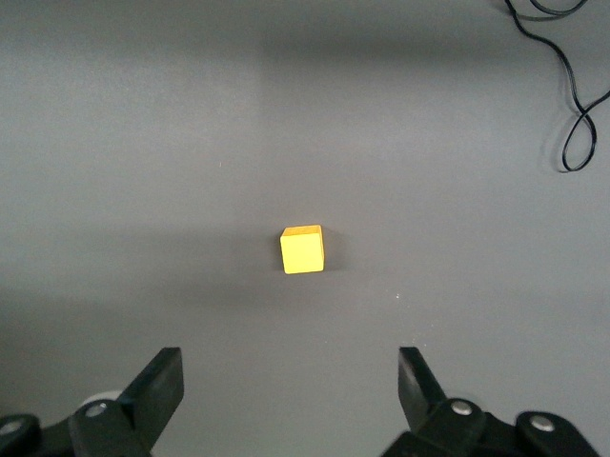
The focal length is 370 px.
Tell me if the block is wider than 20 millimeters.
yes
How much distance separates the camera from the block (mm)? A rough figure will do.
469
